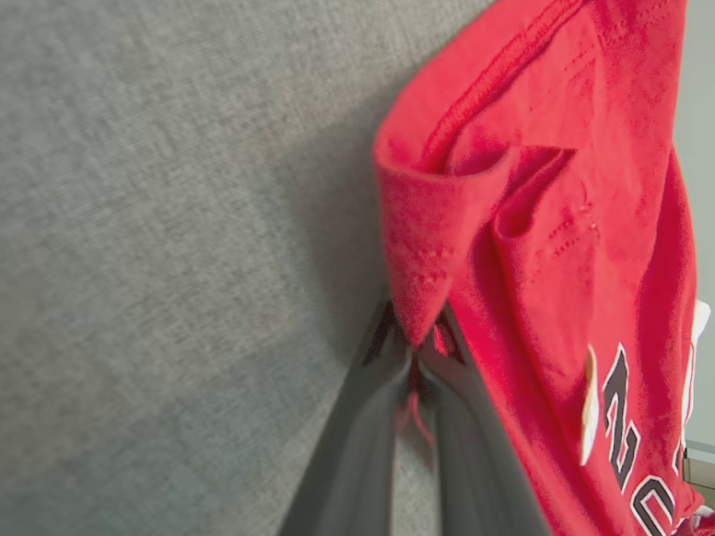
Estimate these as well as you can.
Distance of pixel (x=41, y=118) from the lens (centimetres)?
6.7
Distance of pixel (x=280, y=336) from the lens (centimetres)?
9.2
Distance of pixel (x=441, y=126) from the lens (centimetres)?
10.5
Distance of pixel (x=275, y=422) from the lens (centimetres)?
9.4
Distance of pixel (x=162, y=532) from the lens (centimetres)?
8.8
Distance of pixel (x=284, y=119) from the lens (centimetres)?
8.7
